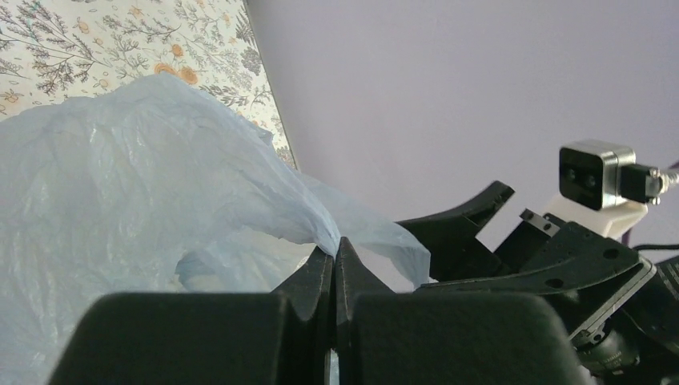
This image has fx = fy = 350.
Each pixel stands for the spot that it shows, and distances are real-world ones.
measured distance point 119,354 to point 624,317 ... 12.4 inches
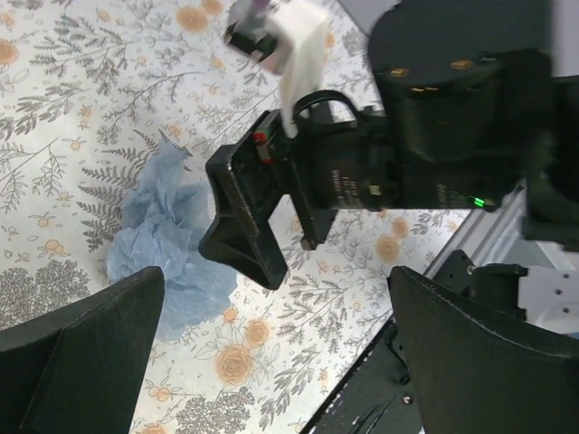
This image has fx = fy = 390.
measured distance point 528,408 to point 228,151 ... 6.8 inches
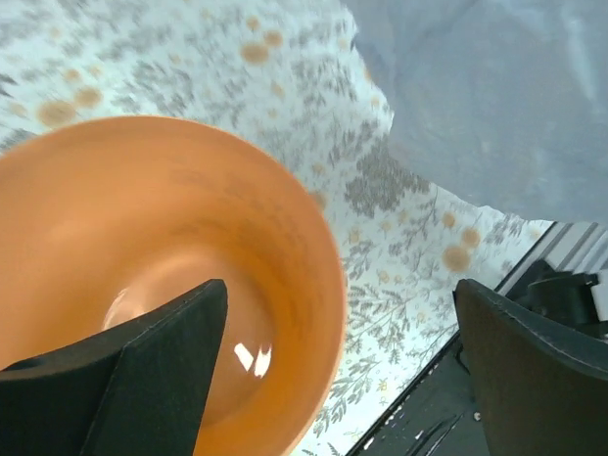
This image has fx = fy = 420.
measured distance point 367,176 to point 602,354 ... 19.8 inches
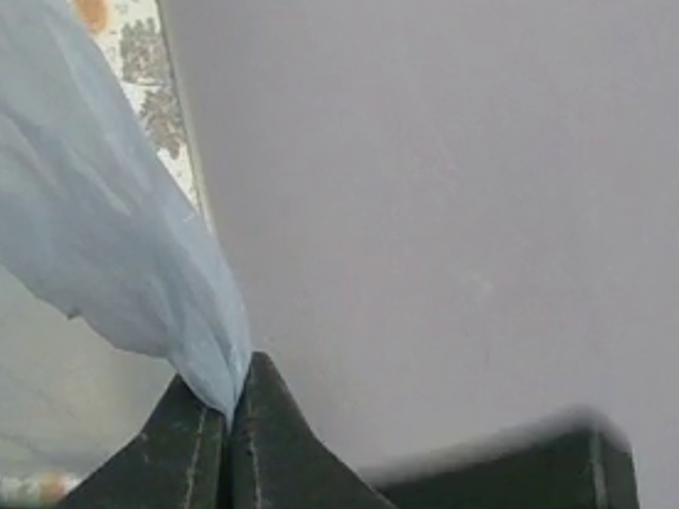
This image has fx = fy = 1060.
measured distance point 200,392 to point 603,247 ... 23.2 inches
